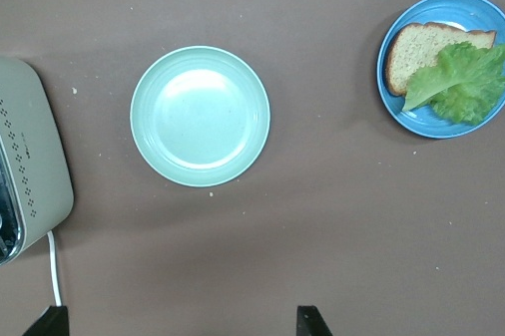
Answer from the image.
- How wide is the blue plate at [463, 11], so I know how far to open the claw? No need to be exact.
- 20 centimeters.
- From this vantage point, how far off is the lettuce? No need to be exact.
- 52 centimeters.
- What distance is the blue plate at [463, 11] from the camera at? No need to be exact.
- 54 centimeters.
